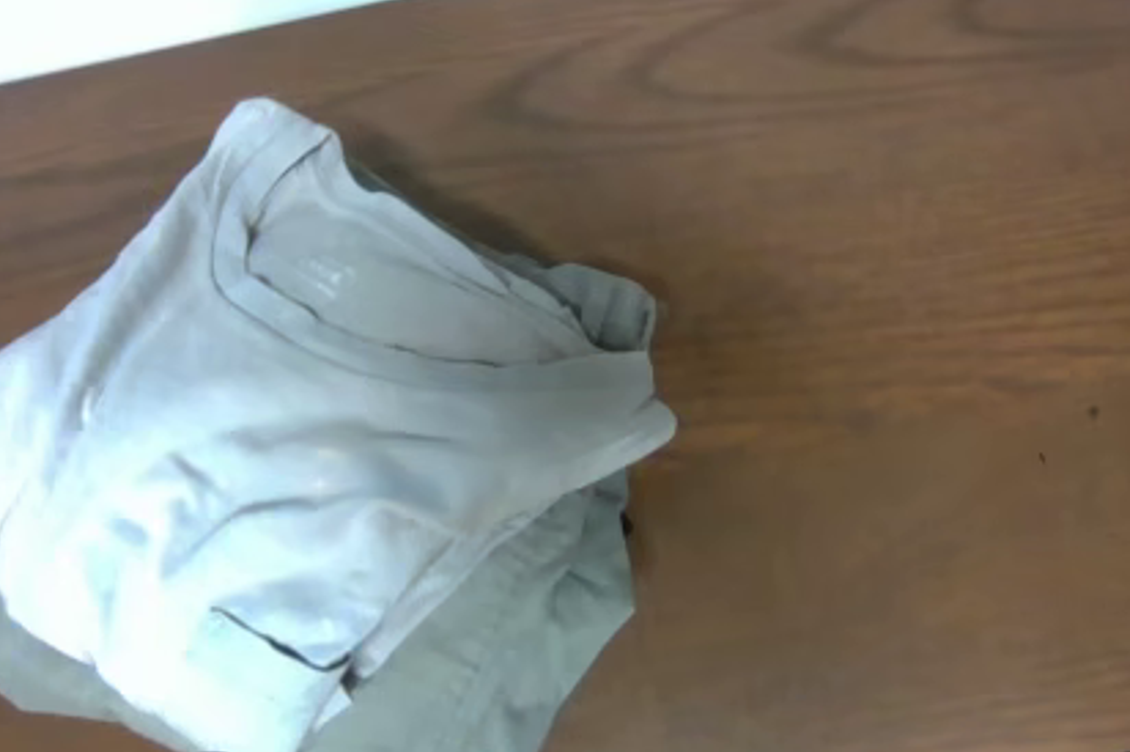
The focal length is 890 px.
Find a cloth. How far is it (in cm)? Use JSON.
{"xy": [259, 448], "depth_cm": 30.6}
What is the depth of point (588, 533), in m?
0.389
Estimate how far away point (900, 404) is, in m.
0.478
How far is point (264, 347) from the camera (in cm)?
31.8
